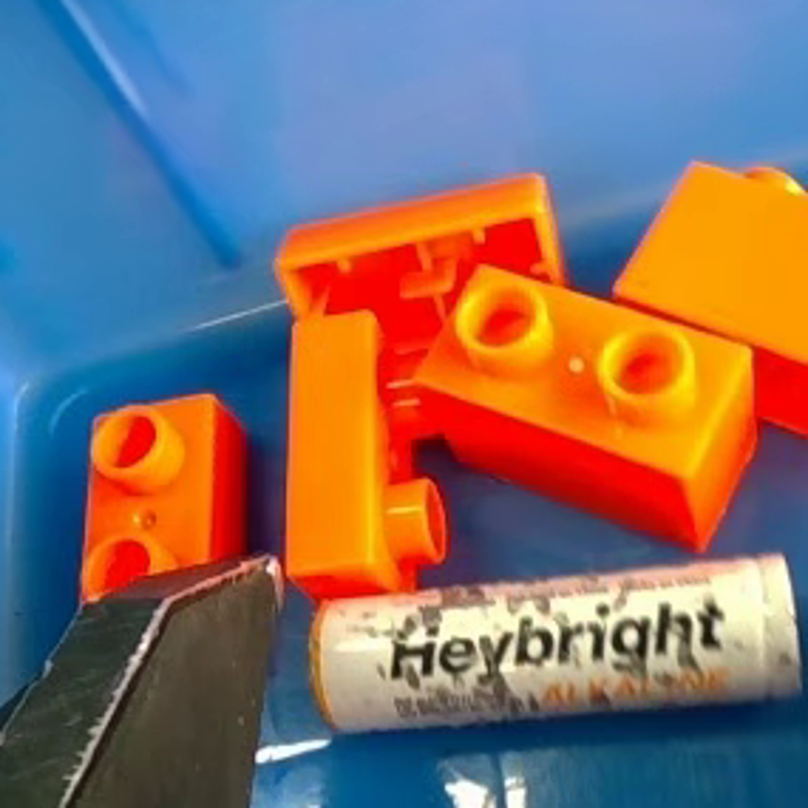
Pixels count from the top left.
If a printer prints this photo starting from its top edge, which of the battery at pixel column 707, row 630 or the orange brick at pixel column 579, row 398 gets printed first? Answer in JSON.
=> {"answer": "the orange brick"}
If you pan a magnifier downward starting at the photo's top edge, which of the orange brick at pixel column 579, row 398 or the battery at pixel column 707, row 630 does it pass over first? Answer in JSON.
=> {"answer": "the orange brick"}
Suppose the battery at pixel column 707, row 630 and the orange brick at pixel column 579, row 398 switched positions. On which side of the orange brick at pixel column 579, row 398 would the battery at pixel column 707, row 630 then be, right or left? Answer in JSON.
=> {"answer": "left"}
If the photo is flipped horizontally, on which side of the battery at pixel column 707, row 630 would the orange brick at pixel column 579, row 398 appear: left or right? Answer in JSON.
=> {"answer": "right"}
